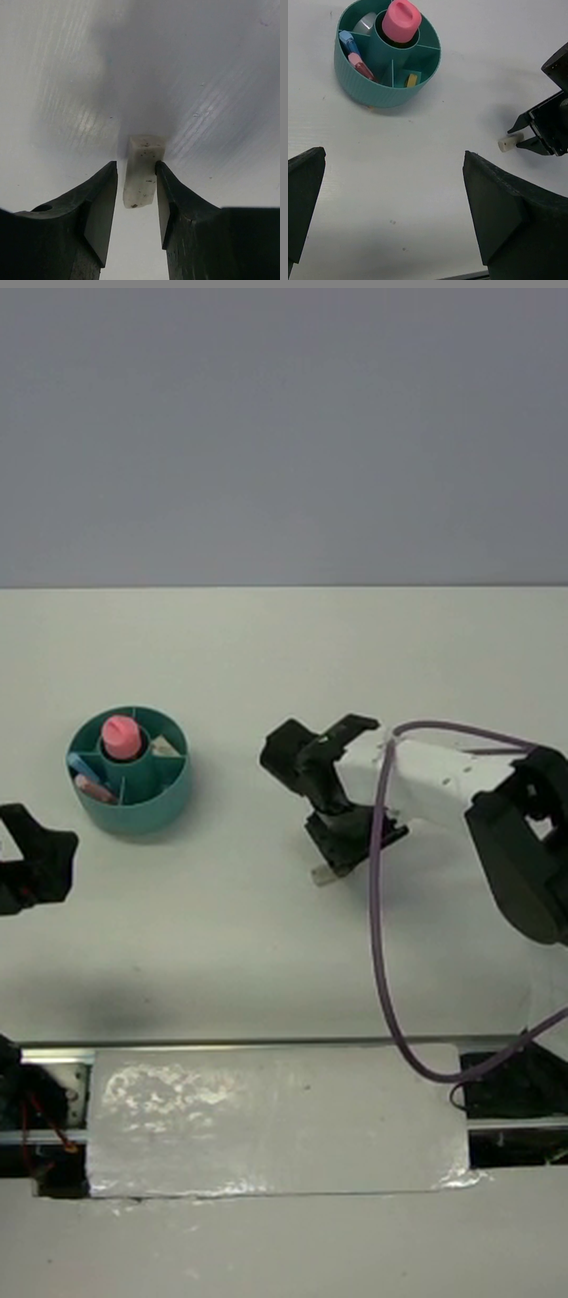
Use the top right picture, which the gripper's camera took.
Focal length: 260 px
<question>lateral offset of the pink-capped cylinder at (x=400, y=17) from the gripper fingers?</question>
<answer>Approximately 0.2 cm right.</answer>
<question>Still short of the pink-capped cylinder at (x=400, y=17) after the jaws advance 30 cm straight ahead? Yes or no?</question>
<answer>no</answer>
